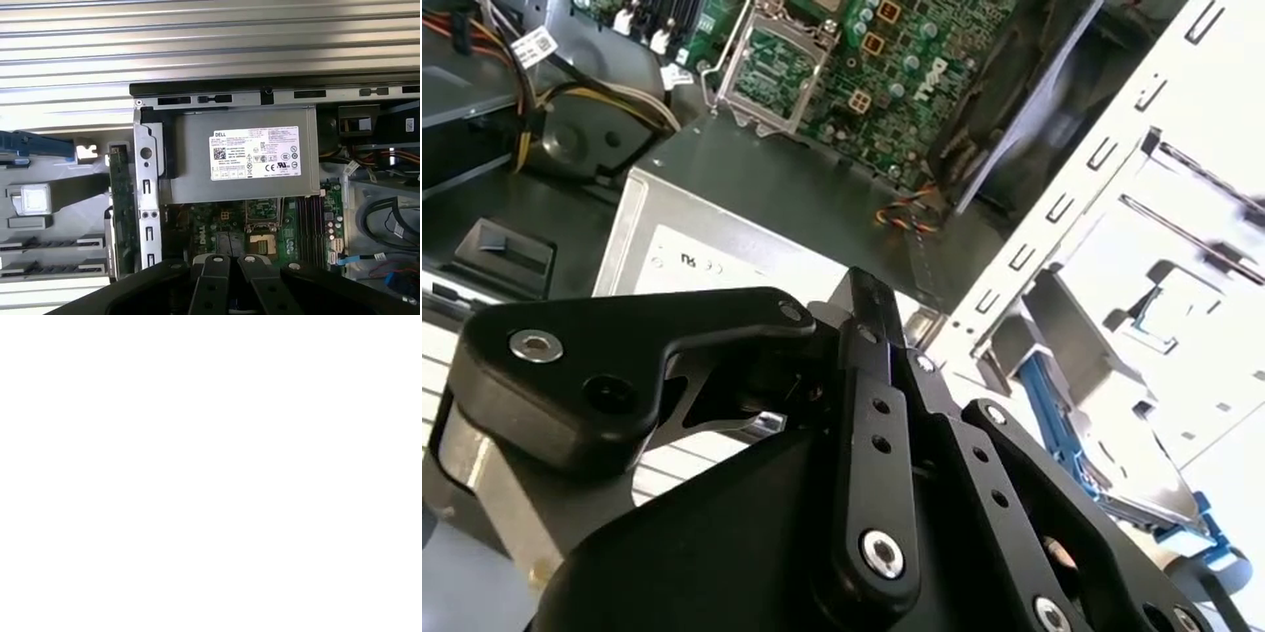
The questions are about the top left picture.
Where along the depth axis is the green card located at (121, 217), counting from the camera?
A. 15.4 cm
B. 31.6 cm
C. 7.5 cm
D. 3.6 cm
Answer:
B. 31.6 cm
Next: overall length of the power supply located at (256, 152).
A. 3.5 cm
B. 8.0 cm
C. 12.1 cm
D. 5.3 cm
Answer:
C. 12.1 cm
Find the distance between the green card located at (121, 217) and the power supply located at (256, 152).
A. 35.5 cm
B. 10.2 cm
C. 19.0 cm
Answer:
C. 19.0 cm
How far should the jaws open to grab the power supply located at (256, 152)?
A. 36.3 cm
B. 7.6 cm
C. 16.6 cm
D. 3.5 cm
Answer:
B. 7.6 cm
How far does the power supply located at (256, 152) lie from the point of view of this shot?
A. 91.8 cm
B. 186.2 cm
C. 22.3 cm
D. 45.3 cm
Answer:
C. 22.3 cm
